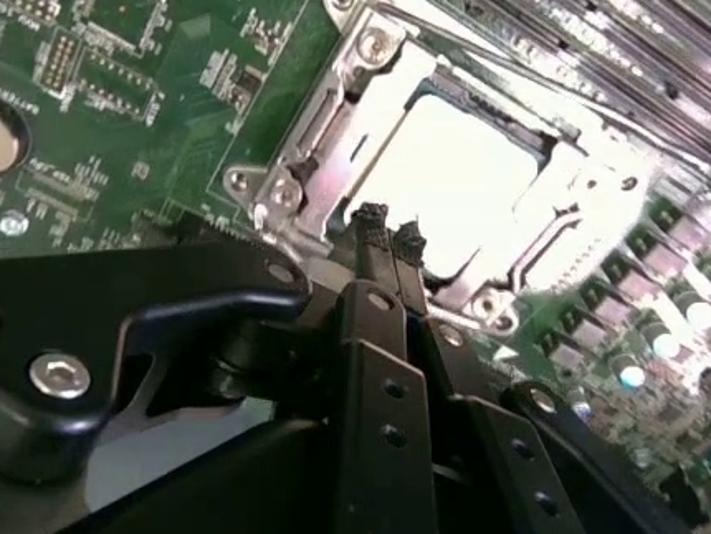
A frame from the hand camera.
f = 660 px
The 3D distance between point column 300, row 80 and the cpu cover @ column 457, row 181 comes to 49 mm.
The camera's distance to the cpu cover @ column 457, row 181 is greater than its distance to point column 17, row 270 by 97 mm.
Point column 300, row 80 lies at roughly 172 mm from the camera.
